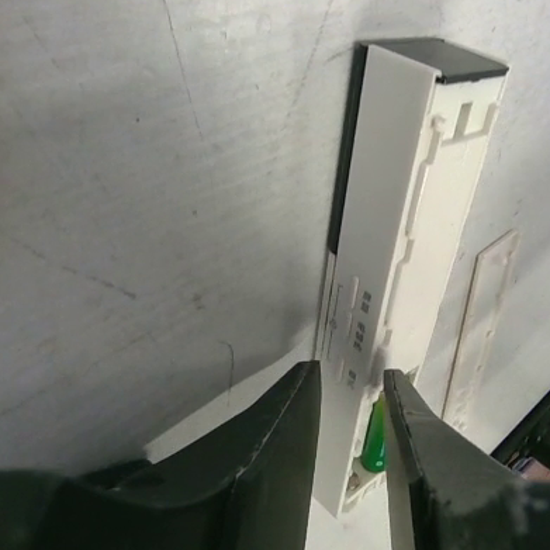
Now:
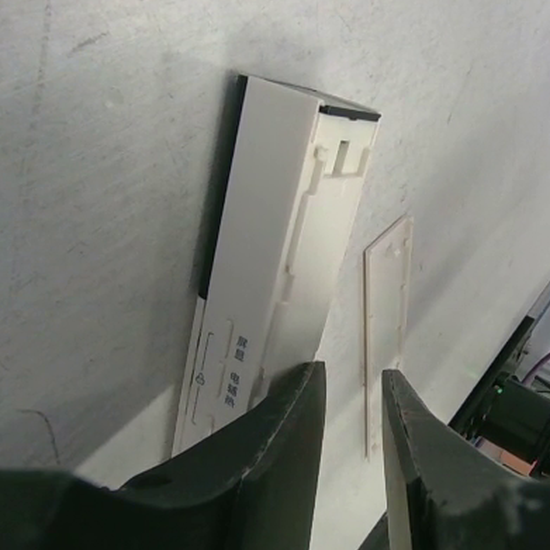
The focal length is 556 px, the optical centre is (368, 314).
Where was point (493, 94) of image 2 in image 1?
out of view
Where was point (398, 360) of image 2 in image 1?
[480, 365]
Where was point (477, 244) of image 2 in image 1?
out of view
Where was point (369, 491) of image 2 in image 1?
hidden
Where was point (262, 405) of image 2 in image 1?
on the gripper
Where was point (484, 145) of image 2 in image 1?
out of view
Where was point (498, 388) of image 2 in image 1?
out of view
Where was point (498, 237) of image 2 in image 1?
out of view
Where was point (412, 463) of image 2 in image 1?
on the gripper
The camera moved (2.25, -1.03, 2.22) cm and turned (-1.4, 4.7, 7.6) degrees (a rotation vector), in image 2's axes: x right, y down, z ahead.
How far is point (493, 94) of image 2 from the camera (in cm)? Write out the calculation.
In image 1: out of view, so can't triangulate
Depth ~ 23.6 cm
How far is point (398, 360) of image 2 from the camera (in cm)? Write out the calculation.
In image 1: (480, 365)
Lens distortion: small
Without the rotation = (480, 365) rotated by (1.4, -4.7, -7.6) degrees = (438, 339)
Parallax in x = 438 - 398 = 40 px
Pixels from centre = 438 - 368 = 70 px
Depth = (focal length * move right - pixels from centre * move ahead) / parallax = (556 * 2.25 - 70 * 2.22) / 40 = (1251 - 155.4) / 40 = 1095.6 / 40 = 27.4 cm
